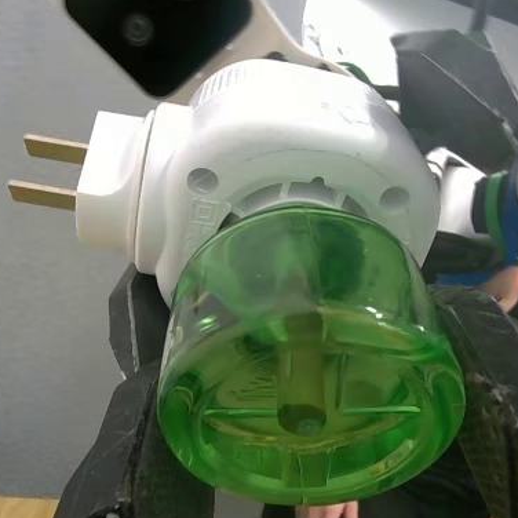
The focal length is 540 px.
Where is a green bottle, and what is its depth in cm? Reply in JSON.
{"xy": [310, 386], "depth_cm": 7.4}
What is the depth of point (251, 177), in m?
0.100
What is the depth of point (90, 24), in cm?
13.6
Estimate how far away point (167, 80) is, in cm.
15.0
